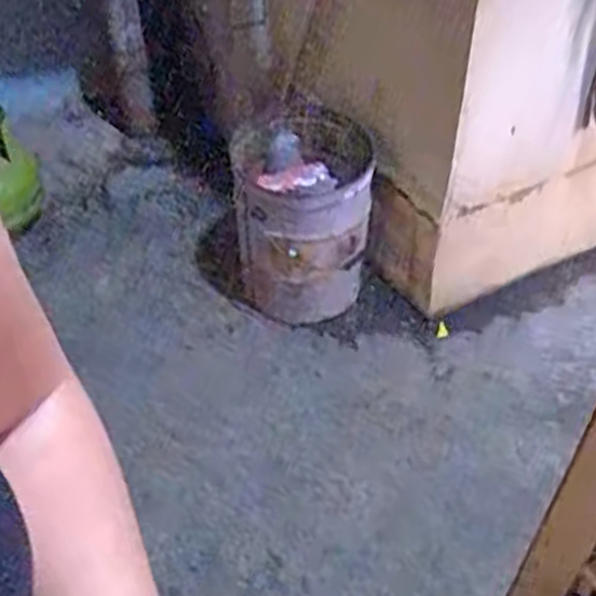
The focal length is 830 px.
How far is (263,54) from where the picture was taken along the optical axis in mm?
1656

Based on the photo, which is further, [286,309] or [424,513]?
[286,309]

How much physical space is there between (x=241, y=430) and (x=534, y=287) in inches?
27.01

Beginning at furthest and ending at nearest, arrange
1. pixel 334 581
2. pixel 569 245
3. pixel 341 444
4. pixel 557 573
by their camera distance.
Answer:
pixel 569 245 > pixel 341 444 > pixel 334 581 > pixel 557 573

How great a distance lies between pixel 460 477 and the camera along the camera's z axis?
149.6cm

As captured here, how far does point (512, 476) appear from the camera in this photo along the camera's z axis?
149.3 centimetres

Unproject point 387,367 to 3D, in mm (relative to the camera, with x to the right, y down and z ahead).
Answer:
(171, 134, 1592)

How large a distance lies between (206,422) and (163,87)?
75.2 cm

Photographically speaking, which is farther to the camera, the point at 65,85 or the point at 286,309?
the point at 65,85

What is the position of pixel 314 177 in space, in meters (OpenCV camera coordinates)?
(0.030, -0.216, 1.504)

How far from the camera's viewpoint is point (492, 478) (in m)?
1.495

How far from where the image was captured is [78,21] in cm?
183.8

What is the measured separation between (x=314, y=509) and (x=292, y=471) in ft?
0.266

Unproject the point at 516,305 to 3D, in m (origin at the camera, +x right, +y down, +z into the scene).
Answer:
(0.445, 0.015, 1.698)

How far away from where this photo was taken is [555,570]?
695mm

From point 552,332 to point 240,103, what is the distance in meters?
0.779

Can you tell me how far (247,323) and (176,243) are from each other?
331mm

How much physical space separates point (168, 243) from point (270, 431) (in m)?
0.568

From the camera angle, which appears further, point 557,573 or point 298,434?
point 298,434

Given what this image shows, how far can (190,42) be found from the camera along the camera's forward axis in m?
1.748

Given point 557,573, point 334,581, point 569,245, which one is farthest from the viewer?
point 569,245

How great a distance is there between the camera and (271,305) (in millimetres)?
1651

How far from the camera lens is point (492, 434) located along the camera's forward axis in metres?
1.538
